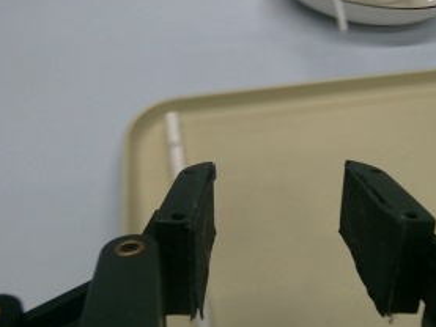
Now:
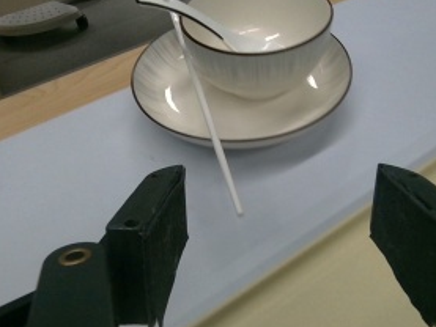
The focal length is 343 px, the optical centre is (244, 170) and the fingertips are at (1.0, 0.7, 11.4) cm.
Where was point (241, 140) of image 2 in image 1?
[358, 3]
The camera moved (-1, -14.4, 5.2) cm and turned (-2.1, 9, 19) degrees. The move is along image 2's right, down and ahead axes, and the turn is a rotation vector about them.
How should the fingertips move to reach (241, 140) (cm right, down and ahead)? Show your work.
In image 1: (358, 3)
Lens distortion: small
With the camera's turn undone = (358, 3) rotated by (2.1, -9, -19) degrees = (242, -27)
Shift in y = -27 - 140 = -167 px
Pixels from centre = -27 - 170 = -197 px
Depth = (focal length * move down - pixels from centre * move ahead) / shift = (343 * (-14.4) - (-197) * 5.2) / (-167) = (-4939.2 - (-1024.4)) / (-167) = -3914.8 / (-167) = 23.4 cm
Right of the camera = (x - centre x) * depth / focal length = (241 - 244) * 23.4 / 343 = -0.2 cm
Down from the camera = (y - centre y) * depth / focal length = (140 - 170) * 23.4 / 343 = -2.0 cm
From the fingertips = (right, down, depth) - fingertips = (-0.2, -2.0, 23.4) - (1.0, 0.7, 11.4) = (-1.2, -2.7, 12.0) cm
Between the fingers? no
